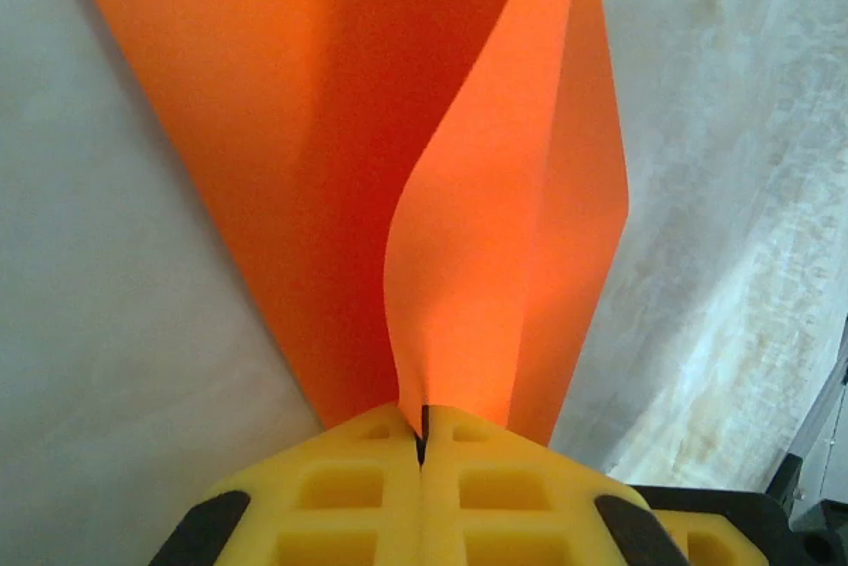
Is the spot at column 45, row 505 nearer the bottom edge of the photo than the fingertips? Yes
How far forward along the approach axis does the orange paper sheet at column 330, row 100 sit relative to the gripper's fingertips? 1.2 centimetres
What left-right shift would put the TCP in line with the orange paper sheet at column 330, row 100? Left 1.4 centimetres
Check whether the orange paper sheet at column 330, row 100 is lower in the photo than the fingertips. No
